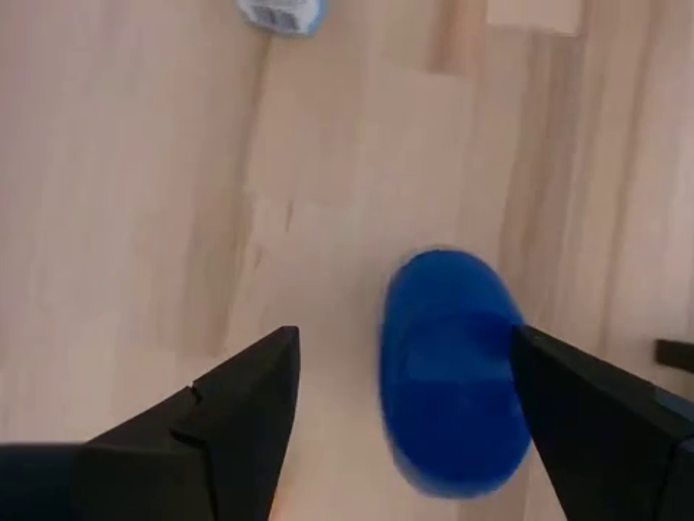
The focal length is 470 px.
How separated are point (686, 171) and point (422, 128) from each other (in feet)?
0.385

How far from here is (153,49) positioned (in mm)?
211

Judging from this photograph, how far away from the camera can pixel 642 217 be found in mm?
197

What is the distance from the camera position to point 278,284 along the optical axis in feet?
0.665

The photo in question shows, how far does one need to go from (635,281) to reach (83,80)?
259mm

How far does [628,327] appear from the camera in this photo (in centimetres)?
19.5

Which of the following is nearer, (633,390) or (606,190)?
(633,390)

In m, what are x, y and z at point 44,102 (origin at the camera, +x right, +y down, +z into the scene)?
(-0.134, -0.070, 0.212)

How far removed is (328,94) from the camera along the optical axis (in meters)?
0.206

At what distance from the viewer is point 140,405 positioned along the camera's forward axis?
20.3 centimetres

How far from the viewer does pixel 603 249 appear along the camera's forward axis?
197 millimetres

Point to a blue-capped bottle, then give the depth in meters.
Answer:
[454,369], 0.117 meters

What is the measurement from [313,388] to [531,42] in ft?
0.589

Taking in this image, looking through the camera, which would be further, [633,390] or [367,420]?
[367,420]

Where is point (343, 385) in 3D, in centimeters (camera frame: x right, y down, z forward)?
(-0.1, 5.3, 19.9)

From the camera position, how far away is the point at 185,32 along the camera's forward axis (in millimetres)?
211

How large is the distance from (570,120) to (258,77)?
139mm
